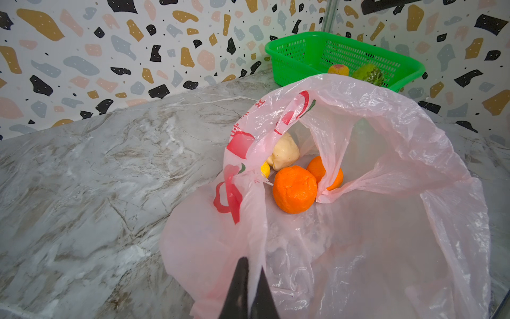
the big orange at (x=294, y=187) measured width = 6.7 cm.
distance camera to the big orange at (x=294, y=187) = 27.4 cm.
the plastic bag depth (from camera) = 25.4 cm.
